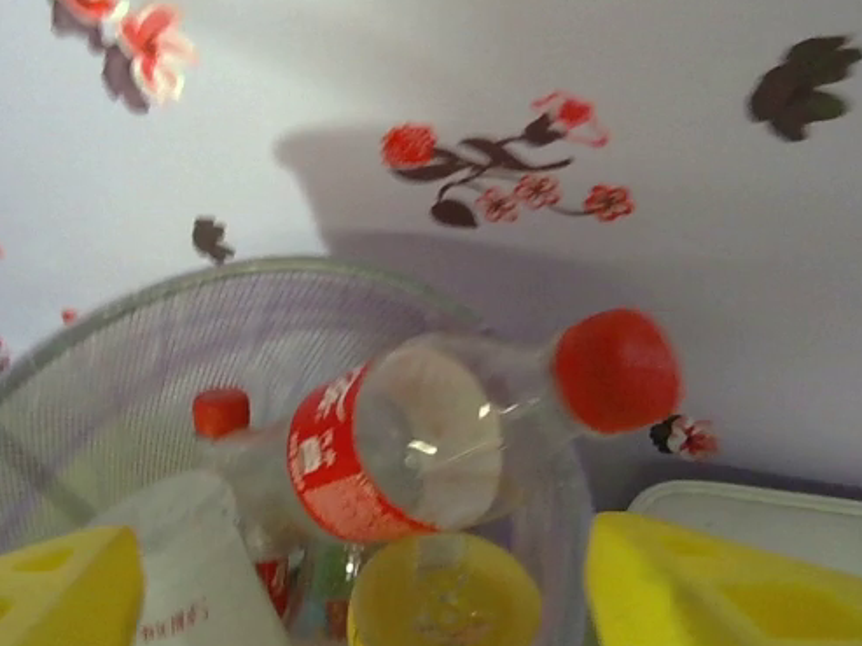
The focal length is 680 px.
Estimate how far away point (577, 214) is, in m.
0.325
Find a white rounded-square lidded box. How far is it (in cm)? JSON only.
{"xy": [766, 512], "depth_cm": 37.0}
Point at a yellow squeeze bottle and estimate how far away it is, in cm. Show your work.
Location: (446, 613)
Edge pixels: (348, 617), (539, 617)
Size in the image = 539 - 348 = 191 px
Real size ~ 6.2 cm
Depth = focal length * real size / size in the image = 680 * 6.2 / 191 = 22.1 cm
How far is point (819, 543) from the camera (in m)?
0.352
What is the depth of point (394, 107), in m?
0.324
